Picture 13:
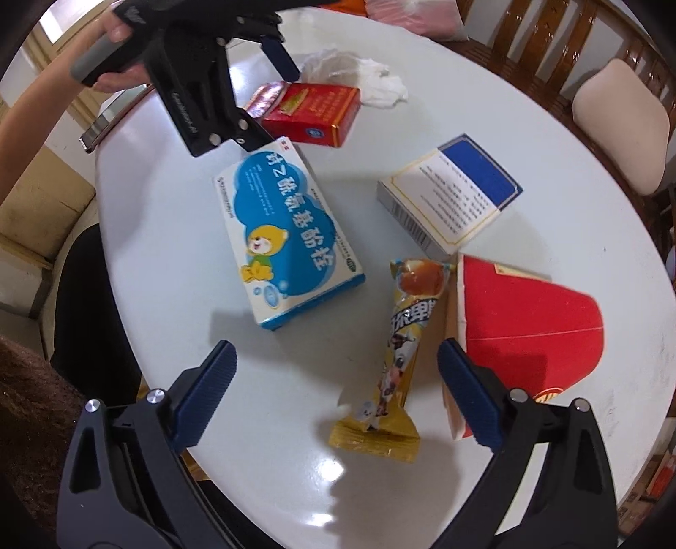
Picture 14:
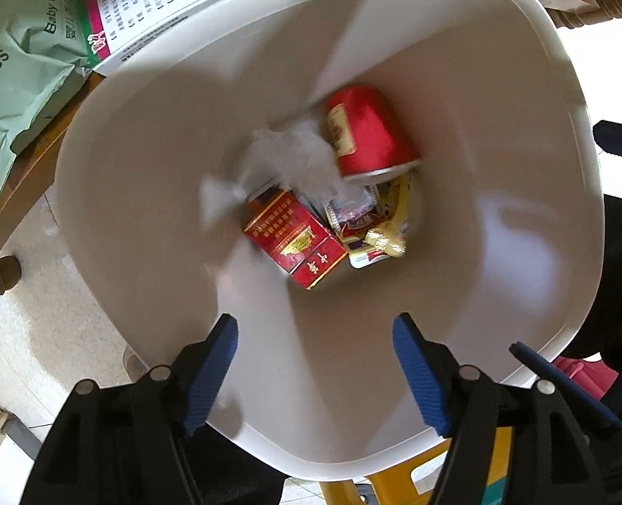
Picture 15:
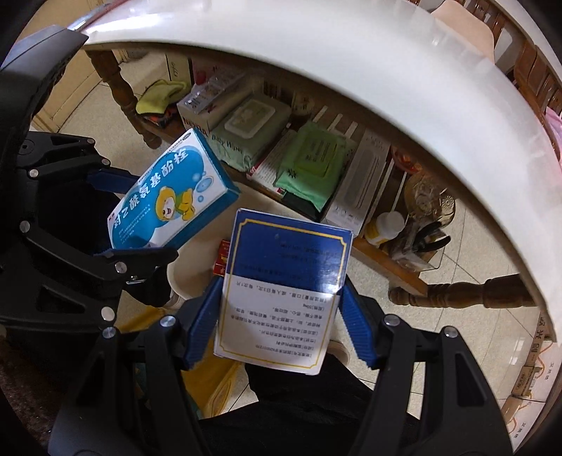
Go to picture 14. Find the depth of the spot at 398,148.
21.9 centimetres
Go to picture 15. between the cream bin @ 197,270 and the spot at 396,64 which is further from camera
the cream bin @ 197,270
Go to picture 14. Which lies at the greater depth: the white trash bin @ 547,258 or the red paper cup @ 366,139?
the red paper cup
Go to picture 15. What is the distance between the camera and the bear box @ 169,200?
12.2 centimetres
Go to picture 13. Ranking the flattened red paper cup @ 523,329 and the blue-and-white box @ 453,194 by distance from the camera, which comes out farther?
the blue-and-white box
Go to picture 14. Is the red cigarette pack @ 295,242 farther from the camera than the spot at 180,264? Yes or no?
yes
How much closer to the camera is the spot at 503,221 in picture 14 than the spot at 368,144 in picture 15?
20.6 centimetres
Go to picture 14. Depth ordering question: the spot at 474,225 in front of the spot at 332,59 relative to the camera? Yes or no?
no
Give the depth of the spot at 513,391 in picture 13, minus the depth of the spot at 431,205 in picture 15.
-34.1 centimetres
